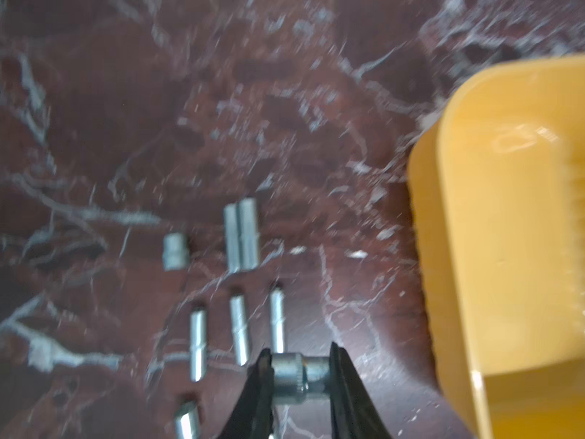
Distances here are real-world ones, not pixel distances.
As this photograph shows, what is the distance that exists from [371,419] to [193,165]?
0.192 metres

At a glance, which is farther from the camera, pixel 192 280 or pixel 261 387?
pixel 192 280

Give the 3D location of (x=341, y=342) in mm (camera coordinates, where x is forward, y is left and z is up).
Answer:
(197, -40, -93)

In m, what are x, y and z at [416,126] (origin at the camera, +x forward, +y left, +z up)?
(0.207, -0.107, 0.075)

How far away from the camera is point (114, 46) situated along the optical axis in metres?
0.204

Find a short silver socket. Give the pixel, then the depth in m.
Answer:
(294, 374), 0.085 m

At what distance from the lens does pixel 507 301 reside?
197mm

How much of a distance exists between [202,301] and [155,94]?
16.0cm

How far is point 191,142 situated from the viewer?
20.2cm

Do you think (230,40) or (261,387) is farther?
(230,40)

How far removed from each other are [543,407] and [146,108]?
39.0 cm

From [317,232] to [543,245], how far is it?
0.632 ft

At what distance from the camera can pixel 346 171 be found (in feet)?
0.668

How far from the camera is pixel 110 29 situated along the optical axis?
204 mm

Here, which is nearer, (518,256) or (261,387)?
(261,387)

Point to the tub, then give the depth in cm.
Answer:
(445, 235), 14.0 cm

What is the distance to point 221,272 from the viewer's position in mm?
198

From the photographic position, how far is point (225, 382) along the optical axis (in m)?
0.194

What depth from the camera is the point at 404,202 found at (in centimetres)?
20.4
